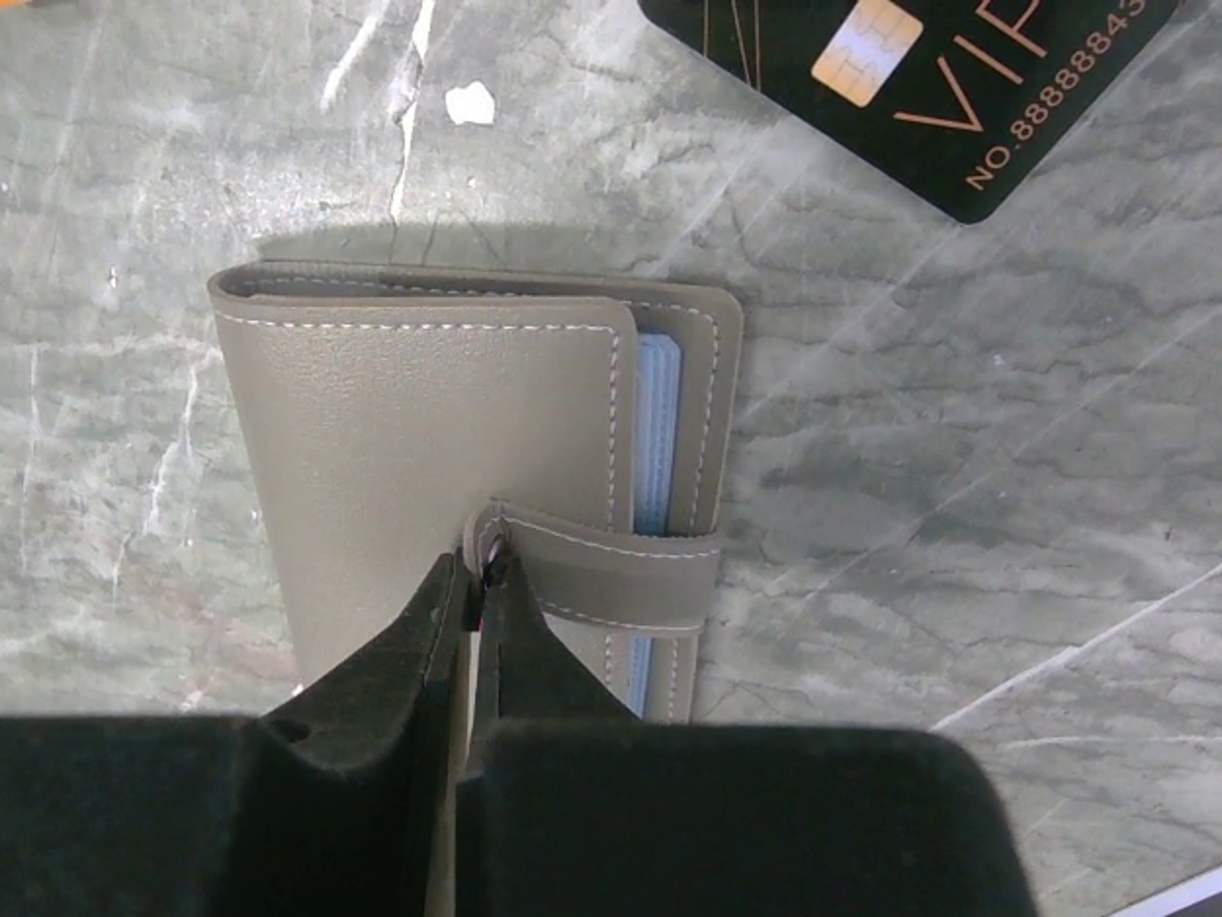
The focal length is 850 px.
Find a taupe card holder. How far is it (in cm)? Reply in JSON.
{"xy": [433, 382], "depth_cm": 13.3}
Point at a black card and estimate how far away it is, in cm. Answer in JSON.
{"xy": [951, 87], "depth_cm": 10.3}
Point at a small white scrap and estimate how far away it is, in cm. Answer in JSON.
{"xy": [472, 106], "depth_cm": 12.2}
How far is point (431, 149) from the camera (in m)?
0.13
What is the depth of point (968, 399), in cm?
13.0
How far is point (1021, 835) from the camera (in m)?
0.18
